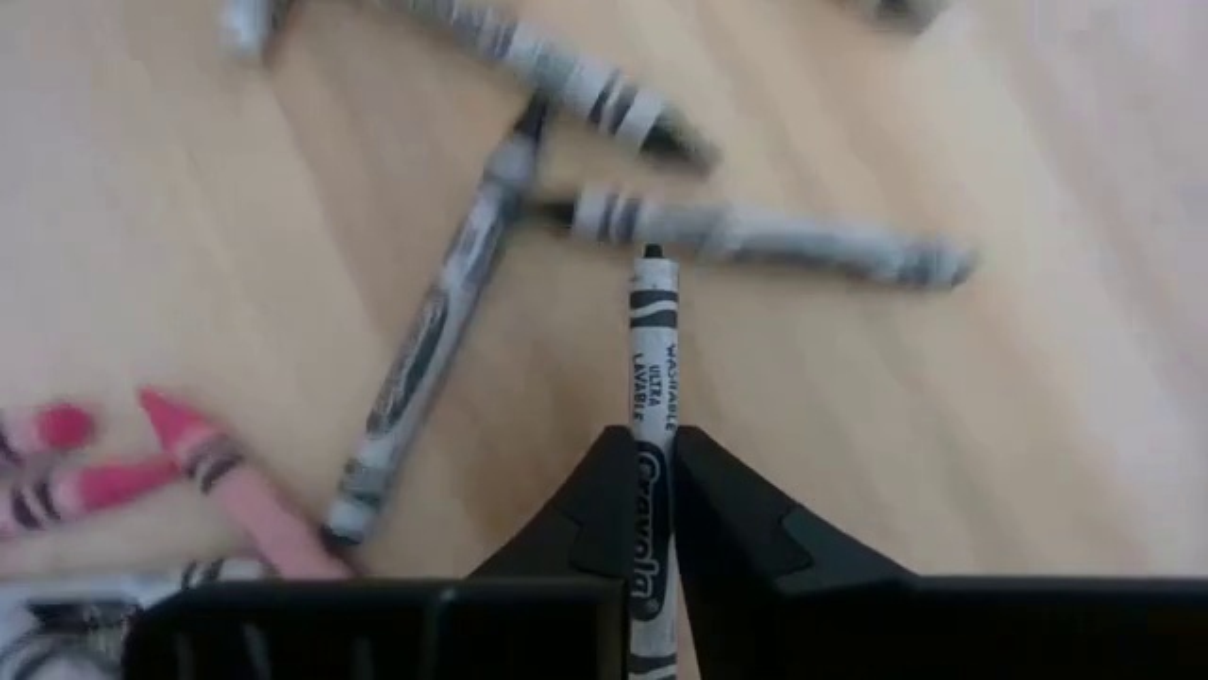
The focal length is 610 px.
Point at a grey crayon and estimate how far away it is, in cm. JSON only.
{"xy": [627, 112], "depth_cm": 12.7}
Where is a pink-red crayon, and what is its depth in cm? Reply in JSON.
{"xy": [208, 454], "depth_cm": 11.3}
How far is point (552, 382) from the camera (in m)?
0.123
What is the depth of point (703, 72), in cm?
13.2
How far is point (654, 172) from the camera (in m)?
0.129
